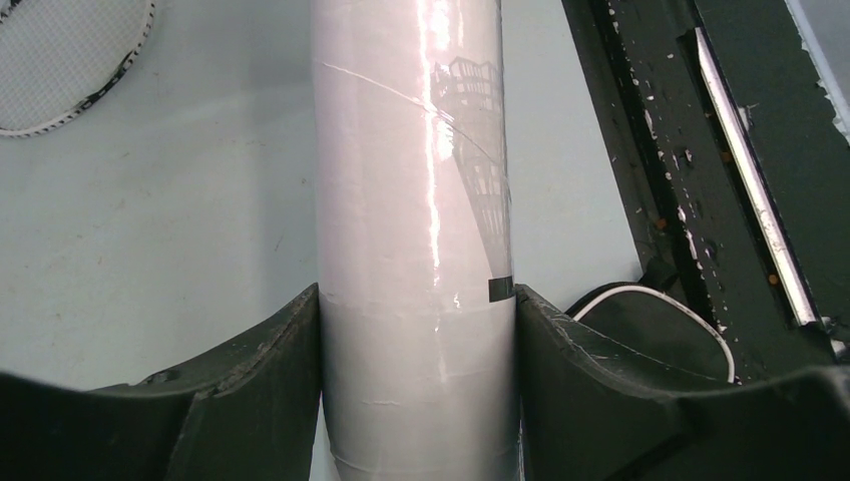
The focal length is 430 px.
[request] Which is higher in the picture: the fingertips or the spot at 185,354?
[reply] The fingertips.
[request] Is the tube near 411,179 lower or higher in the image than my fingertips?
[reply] Higher.
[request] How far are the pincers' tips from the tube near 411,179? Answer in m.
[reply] Roughly 0.054 m.
